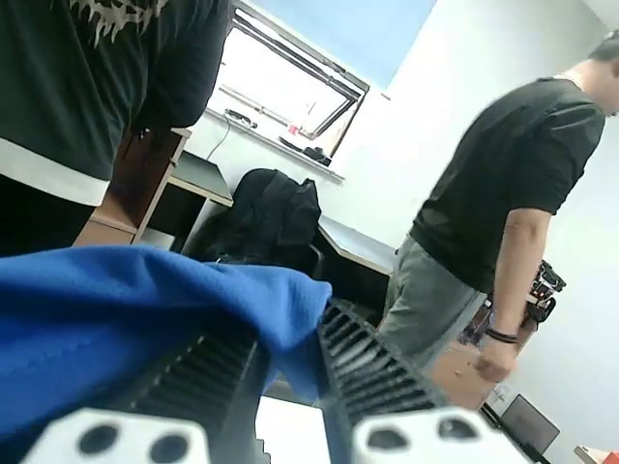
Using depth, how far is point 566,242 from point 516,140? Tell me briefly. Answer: approx 259 cm
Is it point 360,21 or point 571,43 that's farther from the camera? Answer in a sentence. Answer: Point 571,43 is the farther one.
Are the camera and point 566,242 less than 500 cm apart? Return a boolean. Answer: True
